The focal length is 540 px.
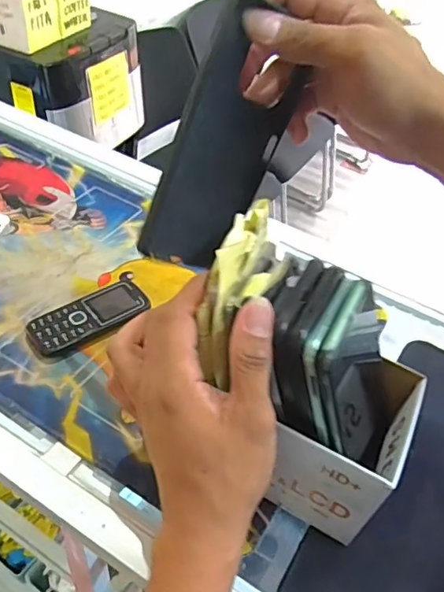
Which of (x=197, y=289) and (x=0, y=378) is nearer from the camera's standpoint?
(x=197, y=289)

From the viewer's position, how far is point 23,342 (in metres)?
0.478

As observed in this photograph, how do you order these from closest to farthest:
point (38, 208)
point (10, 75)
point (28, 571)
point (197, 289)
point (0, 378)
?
point (197, 289), point (0, 378), point (38, 208), point (28, 571), point (10, 75)

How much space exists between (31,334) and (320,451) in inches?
10.85

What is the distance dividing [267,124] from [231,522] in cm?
25.2

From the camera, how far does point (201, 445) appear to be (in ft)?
0.969

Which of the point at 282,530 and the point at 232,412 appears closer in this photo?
the point at 232,412

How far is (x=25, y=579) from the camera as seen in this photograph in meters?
0.972

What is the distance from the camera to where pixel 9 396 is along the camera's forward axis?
1.437 ft

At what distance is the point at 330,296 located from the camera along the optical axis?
325mm

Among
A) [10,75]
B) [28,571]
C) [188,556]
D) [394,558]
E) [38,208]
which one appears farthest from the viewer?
[10,75]

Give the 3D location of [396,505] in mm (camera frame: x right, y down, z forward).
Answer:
(129, 156, 399)

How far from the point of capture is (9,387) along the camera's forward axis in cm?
44.4

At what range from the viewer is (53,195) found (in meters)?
0.639

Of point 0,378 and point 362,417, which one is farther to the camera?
point 0,378

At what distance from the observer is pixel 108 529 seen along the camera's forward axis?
37.2cm

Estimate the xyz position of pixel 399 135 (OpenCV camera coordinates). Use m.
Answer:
(0.105, -0.094, 0.325)

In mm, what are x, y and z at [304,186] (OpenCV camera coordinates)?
(379, -505, 2521)

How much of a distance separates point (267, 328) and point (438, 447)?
0.223 meters

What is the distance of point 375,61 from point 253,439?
0.215 meters

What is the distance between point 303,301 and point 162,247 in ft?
0.332

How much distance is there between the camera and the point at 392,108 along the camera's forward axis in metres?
0.310

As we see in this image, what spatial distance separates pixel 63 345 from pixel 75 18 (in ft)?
2.894
